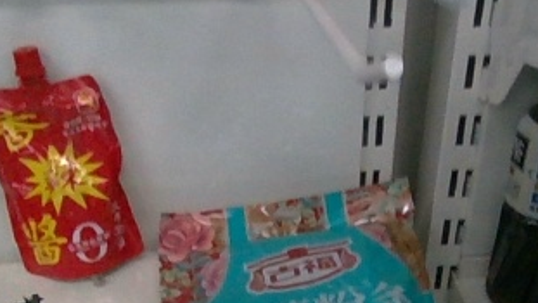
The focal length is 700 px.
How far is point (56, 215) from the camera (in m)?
0.507
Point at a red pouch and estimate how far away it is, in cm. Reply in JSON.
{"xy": [47, 132], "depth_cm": 48.9}
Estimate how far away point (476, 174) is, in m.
0.575
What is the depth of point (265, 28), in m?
0.492
